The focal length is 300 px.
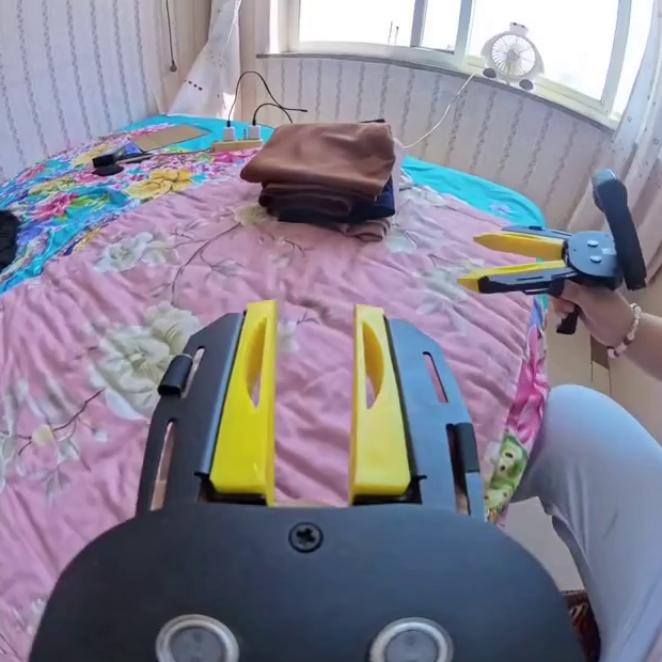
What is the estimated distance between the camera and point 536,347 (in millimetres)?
467

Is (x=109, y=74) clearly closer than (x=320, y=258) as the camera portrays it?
No

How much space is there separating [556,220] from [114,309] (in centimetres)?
176.7

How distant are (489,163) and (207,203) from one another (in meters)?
1.336

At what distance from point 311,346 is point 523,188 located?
1.460m

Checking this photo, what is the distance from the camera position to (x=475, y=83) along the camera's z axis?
98.9 cm

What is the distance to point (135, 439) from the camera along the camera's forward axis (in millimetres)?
298

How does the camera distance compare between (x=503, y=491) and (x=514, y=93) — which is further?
(x=514, y=93)

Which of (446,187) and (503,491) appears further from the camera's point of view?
(446,187)

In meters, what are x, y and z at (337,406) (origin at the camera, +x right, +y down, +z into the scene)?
(0.008, 0.087, 0.342)

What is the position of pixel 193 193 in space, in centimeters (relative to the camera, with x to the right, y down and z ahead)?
(-35.0, -34.4, 66.6)

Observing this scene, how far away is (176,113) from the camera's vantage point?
131.5cm

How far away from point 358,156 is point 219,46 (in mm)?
1607

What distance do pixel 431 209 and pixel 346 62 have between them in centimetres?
123.2

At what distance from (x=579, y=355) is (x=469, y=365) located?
51.28 inches

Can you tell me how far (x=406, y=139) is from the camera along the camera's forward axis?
1351 millimetres

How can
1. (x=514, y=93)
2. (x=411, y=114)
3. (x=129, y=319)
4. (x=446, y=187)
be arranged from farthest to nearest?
(x=411, y=114), (x=514, y=93), (x=446, y=187), (x=129, y=319)

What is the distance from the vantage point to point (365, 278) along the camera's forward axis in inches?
19.26

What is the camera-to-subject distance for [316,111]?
1471 millimetres

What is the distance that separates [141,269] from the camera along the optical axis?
460 millimetres

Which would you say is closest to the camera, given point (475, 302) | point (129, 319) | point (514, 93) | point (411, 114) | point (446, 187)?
point (129, 319)

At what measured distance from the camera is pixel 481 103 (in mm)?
1042

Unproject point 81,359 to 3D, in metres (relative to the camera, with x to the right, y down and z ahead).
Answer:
(-0.357, 0.049, 0.343)
